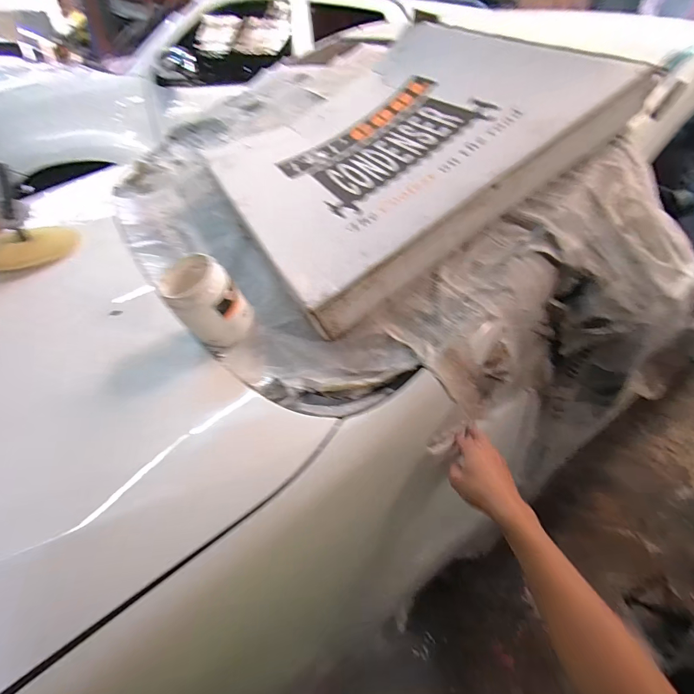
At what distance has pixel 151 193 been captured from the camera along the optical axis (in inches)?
44.15

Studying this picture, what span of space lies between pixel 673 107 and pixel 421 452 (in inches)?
32.48

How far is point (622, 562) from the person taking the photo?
150.5 cm

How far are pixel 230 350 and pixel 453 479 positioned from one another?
0.41 m

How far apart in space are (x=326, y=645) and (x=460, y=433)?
17.13 inches

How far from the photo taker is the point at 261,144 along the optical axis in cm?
92.8

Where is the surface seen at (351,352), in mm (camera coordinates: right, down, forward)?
(8, 9, 603)

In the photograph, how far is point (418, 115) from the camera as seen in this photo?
0.82m

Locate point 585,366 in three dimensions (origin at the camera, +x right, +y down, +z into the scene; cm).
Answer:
(42.8, 3.4, 64.4)

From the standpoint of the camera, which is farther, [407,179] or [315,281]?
[407,179]

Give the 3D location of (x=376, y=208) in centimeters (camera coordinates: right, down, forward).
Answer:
(5.5, -26.0, 67.6)

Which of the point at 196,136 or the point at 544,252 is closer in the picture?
the point at 544,252

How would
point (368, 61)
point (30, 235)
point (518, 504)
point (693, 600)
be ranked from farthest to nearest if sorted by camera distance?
point (693, 600)
point (368, 61)
point (30, 235)
point (518, 504)

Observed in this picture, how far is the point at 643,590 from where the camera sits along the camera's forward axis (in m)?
1.45

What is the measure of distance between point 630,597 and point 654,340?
5.004 feet

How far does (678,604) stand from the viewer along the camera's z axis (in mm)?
1350

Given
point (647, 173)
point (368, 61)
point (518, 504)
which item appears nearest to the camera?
point (518, 504)

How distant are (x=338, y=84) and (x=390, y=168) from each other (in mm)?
555

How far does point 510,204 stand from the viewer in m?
0.62

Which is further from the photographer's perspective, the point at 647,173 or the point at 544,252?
the point at 647,173

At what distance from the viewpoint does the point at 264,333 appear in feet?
2.03

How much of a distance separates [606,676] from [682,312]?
55.1 centimetres

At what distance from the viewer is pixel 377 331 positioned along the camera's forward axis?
0.60 metres
